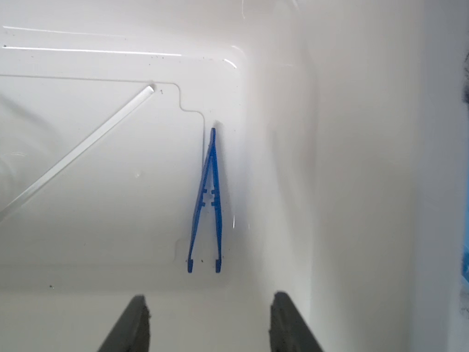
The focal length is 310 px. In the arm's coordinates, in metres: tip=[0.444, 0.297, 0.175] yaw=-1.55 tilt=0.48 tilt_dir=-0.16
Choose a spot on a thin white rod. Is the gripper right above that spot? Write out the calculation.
Thin white rod: at (60, 167)
Going straight down, the gripper lands at: (183, 205)
Gap right in the picture ≈ -0.093 m
Gap up in the picture ≈ 0.030 m
Picture right, in the arm's axes = (cos(yaw), sin(yaw)) = (cos(-1.55), sin(-1.55)) = (0.021, -1.000)
Picture up, in the arm's axes = (-sin(yaw), cos(yaw)) = (1.000, 0.021)
Move = gap right × picture right + gap up × picture up = -0.093 × (0.021, -1.000) + 0.030 × (1.000, 0.021) = (0.028, 0.094) m
New position = tip + move = (0.444, 0.297) + (0.028, 0.094) = (0.472, 0.391) m
Distance to move = √(0.028² + 0.094²) = 0.098 m
Lined up (within 0.02 m)? 0.098 ≥ 0.02, so no
